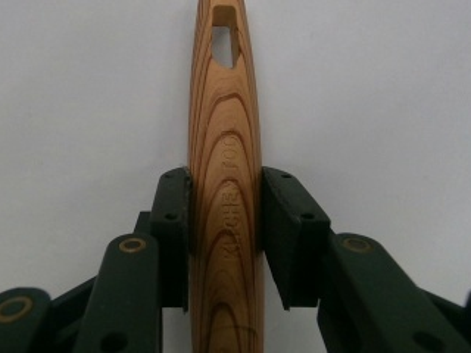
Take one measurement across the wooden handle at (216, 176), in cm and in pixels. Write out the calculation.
Real span ≈ 2.0 cm
Endpoints: (192, 176), (259, 176)
Apparent span = 259 − 192 = 67 px
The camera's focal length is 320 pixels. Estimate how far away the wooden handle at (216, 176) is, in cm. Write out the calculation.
Distance = focal length × real span ÷ apparent span = 320 × 2.0 ÷ 67 = 9.6 cm
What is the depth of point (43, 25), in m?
0.117
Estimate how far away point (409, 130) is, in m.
0.114
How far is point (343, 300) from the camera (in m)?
0.061
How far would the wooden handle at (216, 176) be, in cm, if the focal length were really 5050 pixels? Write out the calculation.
Distance = focal length × real span ÷ apparent span = 5050 × 2.0 ÷ 67 = 150.7 cm
